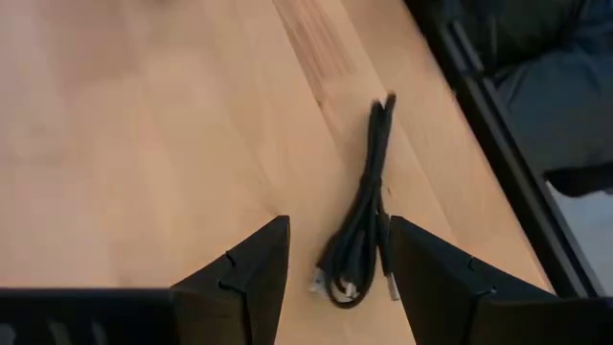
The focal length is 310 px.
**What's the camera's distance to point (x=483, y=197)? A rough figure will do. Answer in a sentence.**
That's 201 millimetres.

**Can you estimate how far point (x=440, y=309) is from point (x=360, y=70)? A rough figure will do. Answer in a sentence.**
It comes to 173 millimetres.

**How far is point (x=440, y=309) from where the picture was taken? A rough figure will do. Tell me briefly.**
Roughly 70 millimetres from the viewpoint.

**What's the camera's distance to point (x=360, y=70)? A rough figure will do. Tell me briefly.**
Looks like 210 millimetres.

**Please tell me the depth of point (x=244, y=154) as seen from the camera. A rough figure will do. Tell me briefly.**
187 millimetres from the camera.

